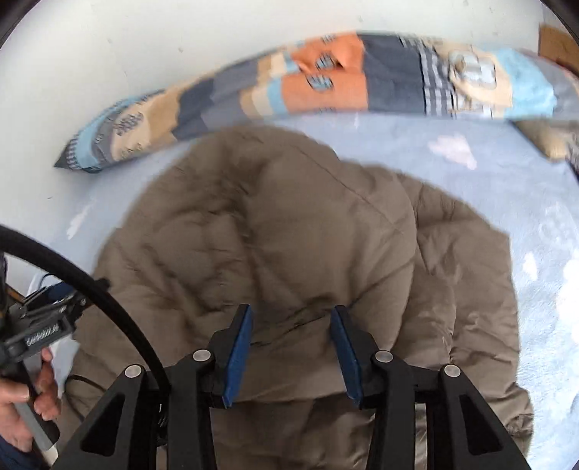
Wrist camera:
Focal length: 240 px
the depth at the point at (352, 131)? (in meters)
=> 0.384
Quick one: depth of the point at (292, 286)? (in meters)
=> 0.137
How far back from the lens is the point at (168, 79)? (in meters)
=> 0.789
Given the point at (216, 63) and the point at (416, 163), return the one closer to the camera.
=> point at (416, 163)
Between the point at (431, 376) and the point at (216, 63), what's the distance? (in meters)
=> 1.063
